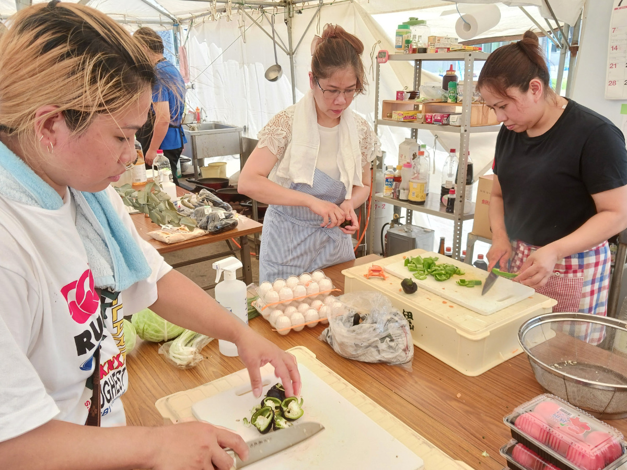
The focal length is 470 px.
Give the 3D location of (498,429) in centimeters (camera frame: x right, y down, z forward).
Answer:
(47, 50, 120)

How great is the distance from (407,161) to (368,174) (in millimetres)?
1641

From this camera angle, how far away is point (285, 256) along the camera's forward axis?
2444 millimetres

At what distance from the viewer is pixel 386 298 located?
1653 mm

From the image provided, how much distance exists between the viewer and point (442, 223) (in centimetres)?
495

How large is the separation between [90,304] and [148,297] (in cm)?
30

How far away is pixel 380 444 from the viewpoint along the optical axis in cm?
109

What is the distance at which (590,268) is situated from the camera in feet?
6.71

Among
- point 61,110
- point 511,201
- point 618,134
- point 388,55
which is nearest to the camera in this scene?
point 61,110

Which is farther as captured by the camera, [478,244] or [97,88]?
[478,244]

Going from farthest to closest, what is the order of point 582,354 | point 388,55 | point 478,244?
point 478,244 → point 388,55 → point 582,354

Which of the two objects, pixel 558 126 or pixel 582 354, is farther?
pixel 558 126

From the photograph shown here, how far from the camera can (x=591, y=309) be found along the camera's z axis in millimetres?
2120

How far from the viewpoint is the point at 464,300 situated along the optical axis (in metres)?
1.56

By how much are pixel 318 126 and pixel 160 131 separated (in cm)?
264

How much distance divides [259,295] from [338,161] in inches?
36.0

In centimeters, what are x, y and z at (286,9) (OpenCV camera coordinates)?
(-34, -285, 591)

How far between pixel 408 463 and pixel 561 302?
4.52 feet

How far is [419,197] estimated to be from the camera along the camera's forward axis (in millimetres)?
3939

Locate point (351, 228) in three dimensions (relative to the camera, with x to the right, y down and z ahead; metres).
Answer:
(0.18, -0.03, 2.23)

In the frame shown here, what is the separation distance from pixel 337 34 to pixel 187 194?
2.09 meters

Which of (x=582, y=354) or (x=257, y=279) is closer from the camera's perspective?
(x=582, y=354)

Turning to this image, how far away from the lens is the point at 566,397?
4.09 feet
